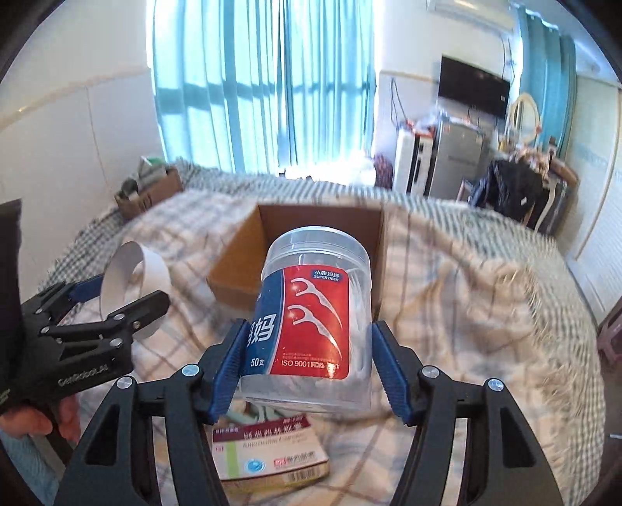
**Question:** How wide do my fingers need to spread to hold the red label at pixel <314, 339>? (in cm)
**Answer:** 2.7 cm.

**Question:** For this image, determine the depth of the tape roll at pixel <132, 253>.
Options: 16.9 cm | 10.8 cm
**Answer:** 16.9 cm

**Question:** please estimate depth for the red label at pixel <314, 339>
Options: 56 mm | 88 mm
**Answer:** 88 mm

